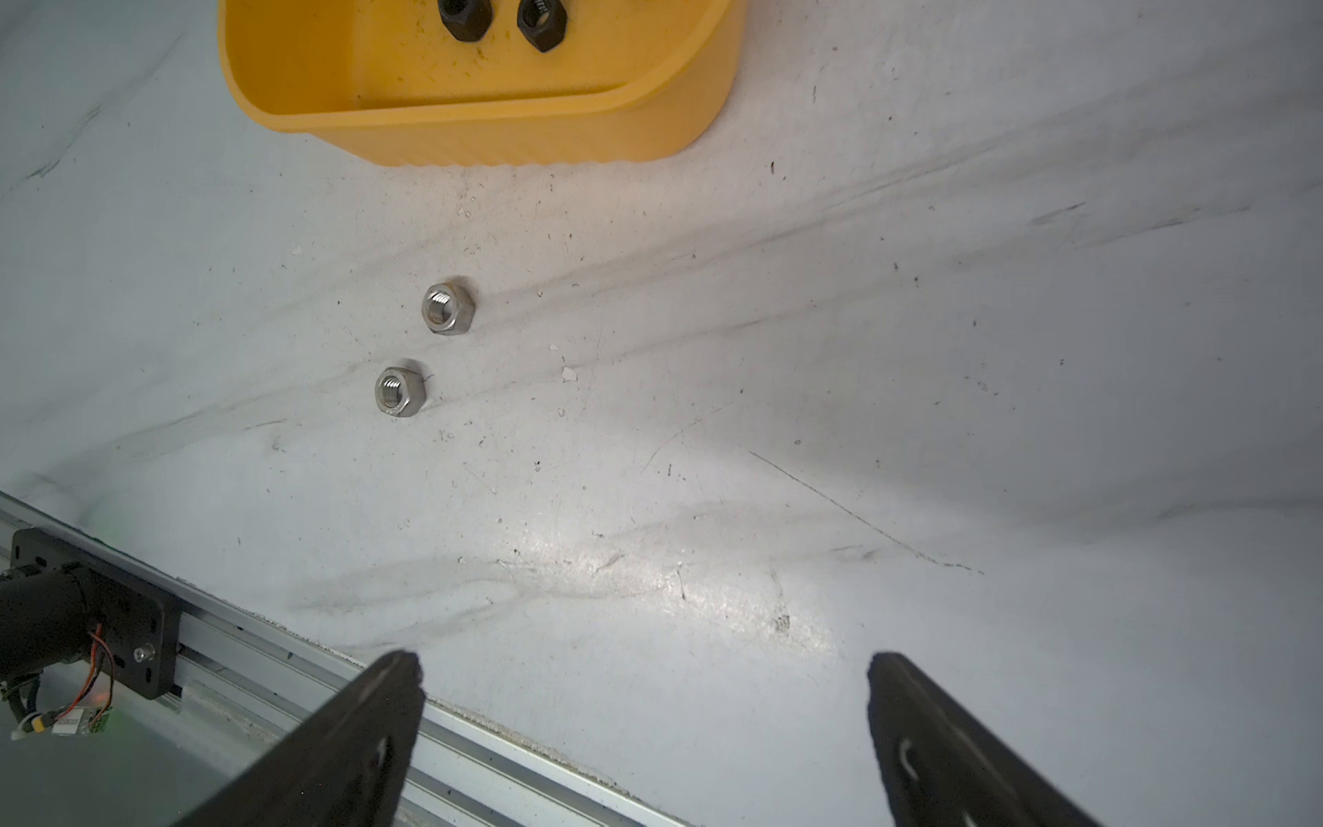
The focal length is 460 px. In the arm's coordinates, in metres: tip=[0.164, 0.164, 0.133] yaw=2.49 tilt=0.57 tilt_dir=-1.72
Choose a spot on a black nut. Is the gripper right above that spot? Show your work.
Black nut: pixel (544, 32)
Going straight down, the gripper lands at: (726, 541)
Offset right in the image ≈ -0.084 m
Offset up in the image ≈ 0.225 m
Image right, in the arm's axes = (cos(yaw), sin(yaw)) = (cos(2.49), sin(2.49)) = (-0.795, 0.606)
Image up, in the arm's axes = (-sin(yaw), cos(yaw)) = (-0.606, -0.795)
Move = offset right × image right + offset up × image up = -0.084 × (-0.795, 0.606) + 0.225 × (-0.606, -0.795) = (-0.070, -0.230) m
New position = tip + move = (0.164, 0.164) + (-0.070, -0.230) = (0.094, -0.066) m
Distance to move = √((-0.070)² + (-0.230)²) = 0.240 m
Lined up (within 0.02 m)? 0.240 ≥ 0.02, so no
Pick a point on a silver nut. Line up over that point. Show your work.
Silver nut: pixel (448, 305)
Going straight down, the gripper lands at: (726, 541)
Offset right in the image ≈ -0.150 m
Offset up in the image ≈ 0.109 m
Image right, in the arm's axes = (cos(yaw), sin(yaw)) = (cos(2.49), sin(2.49)) = (-0.795, 0.606)
Image up, in the arm's axes = (-sin(yaw), cos(yaw)) = (-0.606, -0.795)
Move = offset right × image right + offset up × image up = -0.150 × (-0.795, 0.606) + 0.109 × (-0.606, -0.795) = (0.053, -0.178) m
New position = tip + move = (0.164, 0.164) + (0.053, -0.178) = (0.217, -0.014) m
Distance to move = √(0.053² + (-0.178)²) = 0.186 m
Lined up before moving (within 0.02 m)? 0.186 ≥ 0.02, so no
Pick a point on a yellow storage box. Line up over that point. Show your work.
Yellow storage box: pixel (360, 73)
Going straight down, the gripper lands at: (726, 541)
Offset right in the image ≈ -0.208 m
Offset up in the image ≈ 0.239 m
Image right, in the arm's axes = (cos(yaw), sin(yaw)) = (cos(2.49), sin(2.49)) = (-0.795, 0.606)
Image up, in the arm's axes = (-sin(yaw), cos(yaw)) = (-0.606, -0.795)
Move = offset right × image right + offset up × image up = -0.208 × (-0.795, 0.606) + 0.239 × (-0.606, -0.795) = (0.021, -0.316) m
New position = tip + move = (0.164, 0.164) + (0.021, -0.316) = (0.185, -0.152) m
Distance to move = √(0.021² + (-0.316)²) = 0.317 m
Lined up before moving (within 0.02 m)? 0.317 ≥ 0.02, so no
